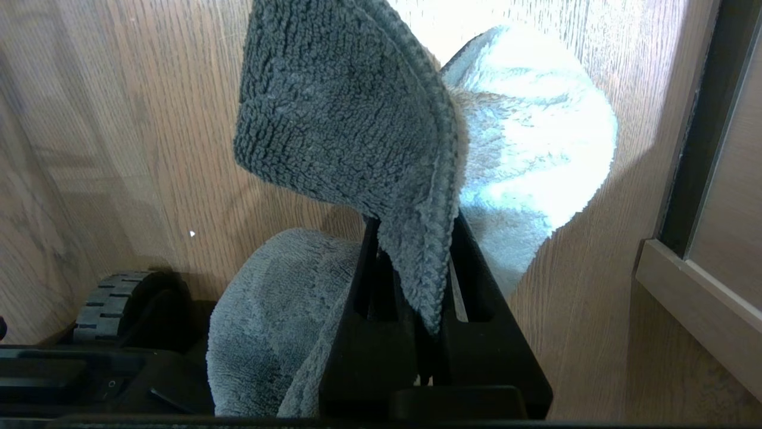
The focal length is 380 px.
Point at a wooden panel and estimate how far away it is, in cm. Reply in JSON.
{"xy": [702, 298], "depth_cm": 41.6}
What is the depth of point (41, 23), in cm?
42.6
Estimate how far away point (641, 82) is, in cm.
42.0
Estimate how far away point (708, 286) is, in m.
0.414
